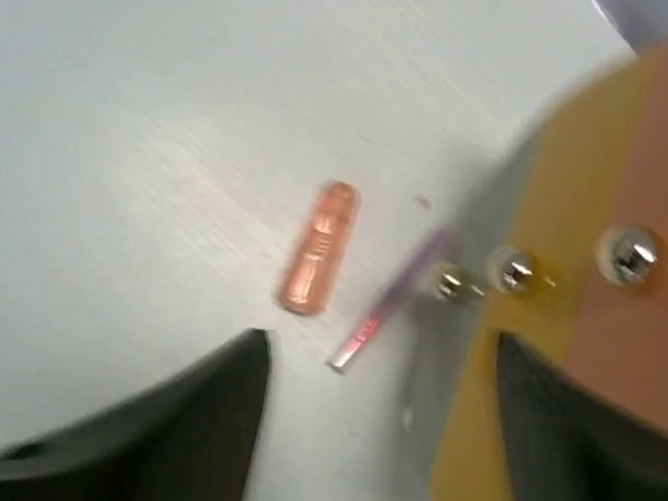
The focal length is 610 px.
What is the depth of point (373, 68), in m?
0.400
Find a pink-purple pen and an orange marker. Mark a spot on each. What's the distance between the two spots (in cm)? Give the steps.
Pink-purple pen: pixel (435, 245), depth: about 40.3 cm
Orange marker: pixel (308, 279), depth: about 36.4 cm
Gap across the image: about 8.1 cm
Depth gap = 40.3 - 36.4 = 3.9 cm
Total distance = sqrt(gap across the image^2 + depth gap^2) = sqrt(8.1^2 + 3.9^2) = 9.0 cm
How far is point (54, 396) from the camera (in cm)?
32.6
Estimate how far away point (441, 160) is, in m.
0.410
